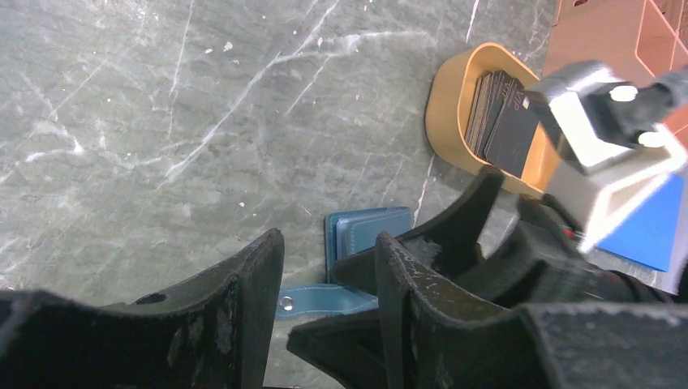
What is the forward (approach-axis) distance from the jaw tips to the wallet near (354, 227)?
Estimated 67 mm.
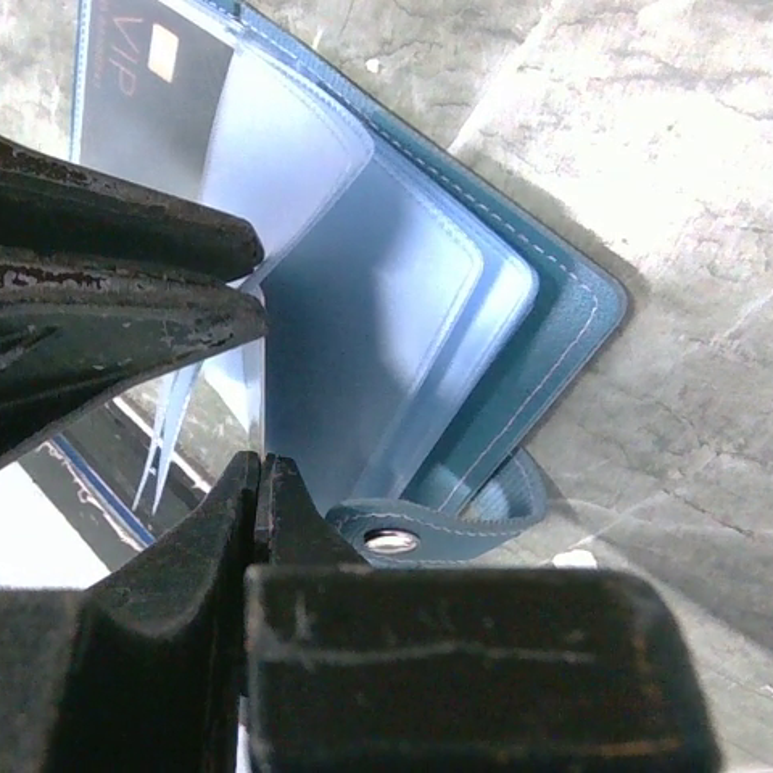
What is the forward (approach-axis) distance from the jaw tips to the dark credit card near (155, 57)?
Estimated 92 mm.
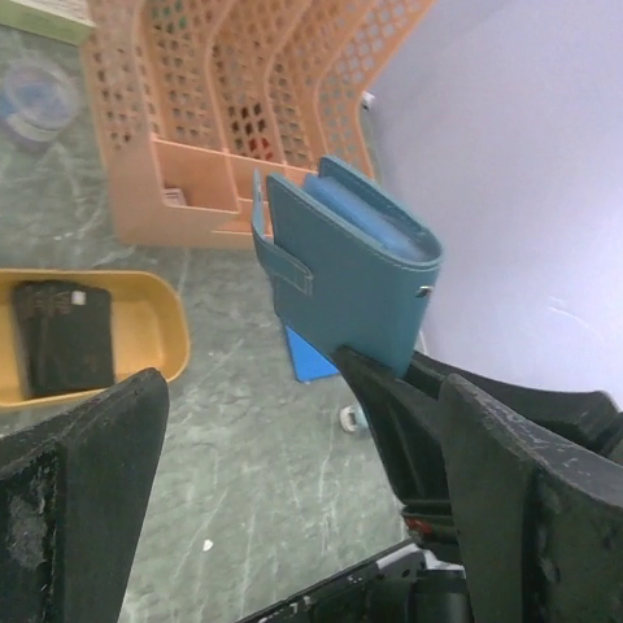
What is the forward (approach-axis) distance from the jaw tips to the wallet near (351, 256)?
Estimated 76 mm.
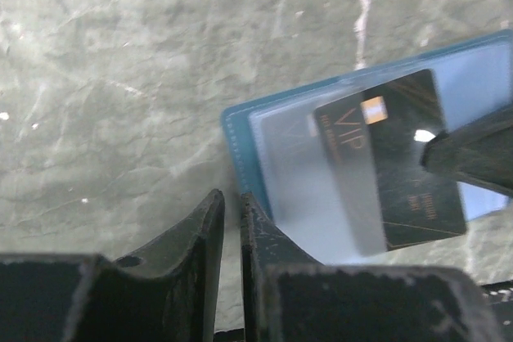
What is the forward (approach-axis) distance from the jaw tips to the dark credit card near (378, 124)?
Estimated 33 mm.
